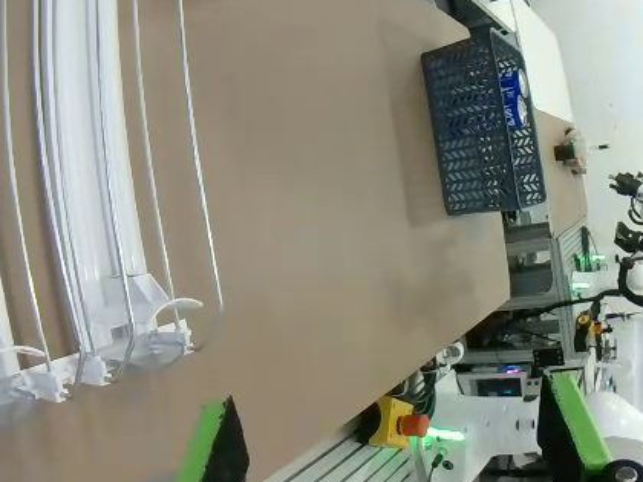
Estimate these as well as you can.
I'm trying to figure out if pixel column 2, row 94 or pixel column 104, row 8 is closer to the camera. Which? pixel column 2, row 94
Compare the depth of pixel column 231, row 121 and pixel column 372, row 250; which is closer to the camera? pixel column 231, row 121
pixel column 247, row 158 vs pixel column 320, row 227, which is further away pixel column 320, row 227
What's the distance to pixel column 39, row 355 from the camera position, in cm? 31.3 centimeters
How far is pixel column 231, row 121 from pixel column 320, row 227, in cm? 15.9 centimeters
